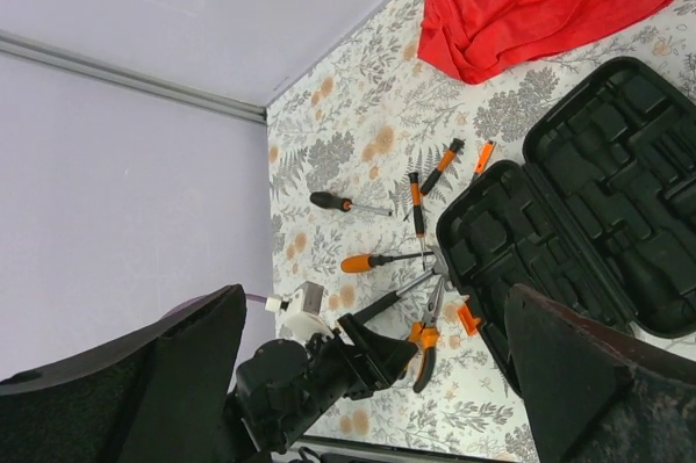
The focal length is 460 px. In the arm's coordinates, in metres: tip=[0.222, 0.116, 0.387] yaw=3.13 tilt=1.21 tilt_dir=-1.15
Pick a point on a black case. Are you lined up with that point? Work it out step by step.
Black case: at (618, 221)
Spot straight below the gripper: (691, 297)
Offset right in the image ≈ -0.053 m
Offset up in the image ≈ 0.074 m
Image right, in the arm's axes = (cos(yaw), sin(yaw)) = (cos(3.13), sin(3.13)) = (-1.000, 0.012)
Image up, in the arm's axes = (-sin(yaw), cos(yaw)) = (-0.012, -1.000)
Move = offset right × image right + offset up × image up = -0.053 × (-1.000, 0.012) + 0.074 × (-0.012, -1.000) = (0.052, -0.075) m
Target = tip + move = (0.222, 0.116) + (0.052, -0.075) = (0.274, 0.041) m
Length of the move = √(0.052² + (-0.075)²) = 0.091 m
Lined up (within 0.02 m)? 0.091 ≥ 0.02, so no
